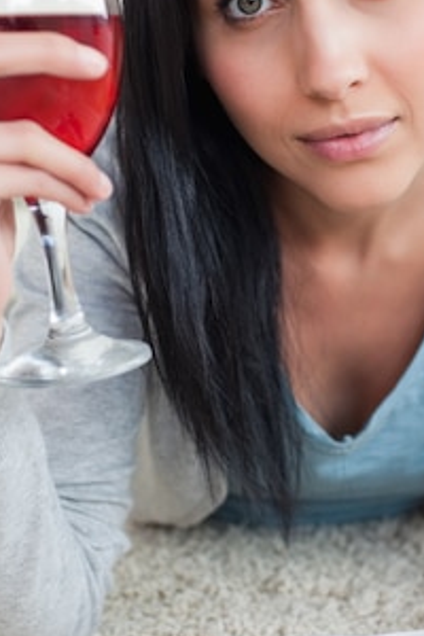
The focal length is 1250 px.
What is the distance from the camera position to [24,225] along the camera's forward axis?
8.43 feet

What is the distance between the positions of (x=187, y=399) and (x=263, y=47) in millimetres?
327

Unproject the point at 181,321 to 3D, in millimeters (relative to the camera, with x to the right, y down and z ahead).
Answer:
(-27, 3, 1086)

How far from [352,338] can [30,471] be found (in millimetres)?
439

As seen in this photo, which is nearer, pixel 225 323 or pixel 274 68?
pixel 274 68

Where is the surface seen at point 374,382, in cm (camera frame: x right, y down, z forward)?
(16, 7, 125)

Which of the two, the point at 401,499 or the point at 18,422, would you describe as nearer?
the point at 18,422

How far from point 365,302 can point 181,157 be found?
28 cm

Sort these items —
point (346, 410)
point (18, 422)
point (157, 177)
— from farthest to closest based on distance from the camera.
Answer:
point (346, 410) → point (157, 177) → point (18, 422)

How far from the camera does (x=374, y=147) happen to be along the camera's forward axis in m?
0.96

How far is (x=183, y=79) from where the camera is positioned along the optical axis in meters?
1.02

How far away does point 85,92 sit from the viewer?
2.30 feet

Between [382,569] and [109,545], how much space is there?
0.32m

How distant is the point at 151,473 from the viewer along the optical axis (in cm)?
127

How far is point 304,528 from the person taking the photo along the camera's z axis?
1.38 metres

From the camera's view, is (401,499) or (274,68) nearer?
(274,68)

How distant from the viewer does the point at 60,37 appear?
68 centimetres

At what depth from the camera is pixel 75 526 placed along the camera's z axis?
3.49ft

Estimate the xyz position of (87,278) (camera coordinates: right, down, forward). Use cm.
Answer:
(-11, -4, 113)

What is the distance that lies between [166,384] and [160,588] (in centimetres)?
25

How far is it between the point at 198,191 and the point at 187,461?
0.91ft

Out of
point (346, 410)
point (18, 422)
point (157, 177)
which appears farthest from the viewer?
point (346, 410)

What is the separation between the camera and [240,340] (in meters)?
1.12
